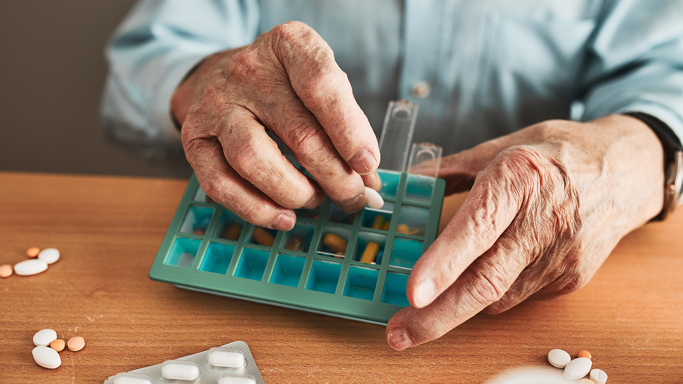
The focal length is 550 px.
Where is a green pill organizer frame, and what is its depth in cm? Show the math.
Position in the image: (313, 259)
Endpoints: (154, 262), (434, 239)
Size in the image = sqrt((434 - 154)**2 + (262 - 239)**2) = 281 px
Physical size ~ 14.8 cm
Distance = focal length * physical size / size in the image = 550 * 14.8 / 281 = 29.0 cm
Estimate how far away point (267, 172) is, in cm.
26.8
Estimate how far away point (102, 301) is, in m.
0.294
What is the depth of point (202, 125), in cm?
29.3
